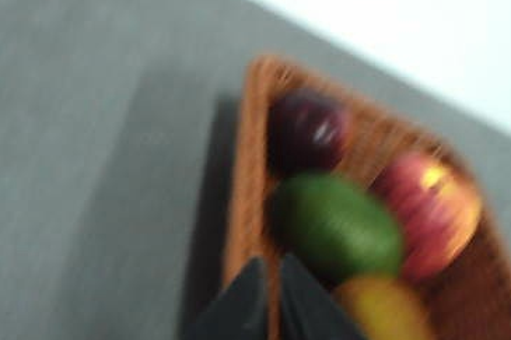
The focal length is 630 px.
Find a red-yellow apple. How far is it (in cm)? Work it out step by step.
Position in the image: (431, 209)
Opposite edges: (411, 152), (450, 263)
Apparent size = √((450 - 411)² + (263 - 152)²) = 118 px
Physical size ≈ 7.5 cm
Depth = focal length · physical size / apparent size = 630 · 7.5 / 118 = 40.0 cm
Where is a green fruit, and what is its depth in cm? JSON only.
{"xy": [340, 224], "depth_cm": 35.1}
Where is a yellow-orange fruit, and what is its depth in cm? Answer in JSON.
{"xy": [391, 325], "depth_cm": 30.0}
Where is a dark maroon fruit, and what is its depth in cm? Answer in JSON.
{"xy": [304, 132], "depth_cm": 41.5}
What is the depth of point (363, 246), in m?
0.349
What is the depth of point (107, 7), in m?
0.535
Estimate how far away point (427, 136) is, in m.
0.498
